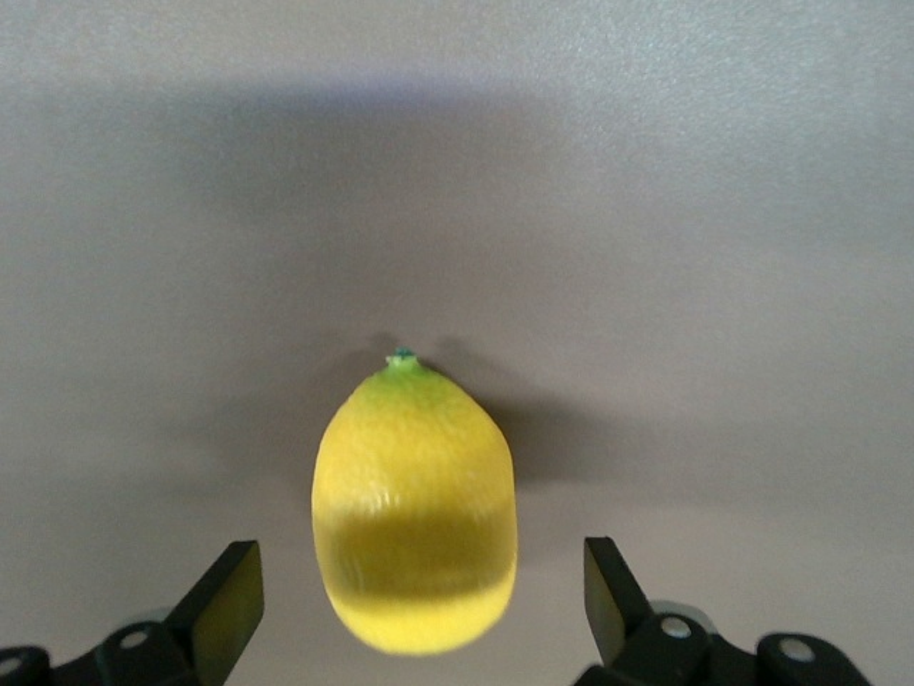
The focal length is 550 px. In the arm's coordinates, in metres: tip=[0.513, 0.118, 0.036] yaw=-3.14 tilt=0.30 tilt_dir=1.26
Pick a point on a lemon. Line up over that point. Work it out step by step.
Lemon: at (414, 508)
Where the gripper would land: (424, 546)
Gap right in the picture ≈ 0.000 m
Gap up in the picture ≈ 0.023 m
Picture right, in the arm's axes = (cos(yaw), sin(yaw)) = (cos(-3.14), sin(-3.14)) = (-1.000, -0.002)
Picture up, in the arm's axes = (-sin(yaw), cos(yaw)) = (0.002, -1.000)
Move = gap right × picture right + gap up × picture up = 0.000 × (-1.000, -0.002) + 0.023 × (0.002, -1.000) = (0.000, -0.023) m
Target = tip + move = (0.513, 0.118) + (0.000, -0.023) = (0.513, 0.095) m
Length of the move = √(0.000² + (-0.023)²) = 0.023 m
Already lined up (within 0.02 m)? 0.023 ≥ 0.02, so no
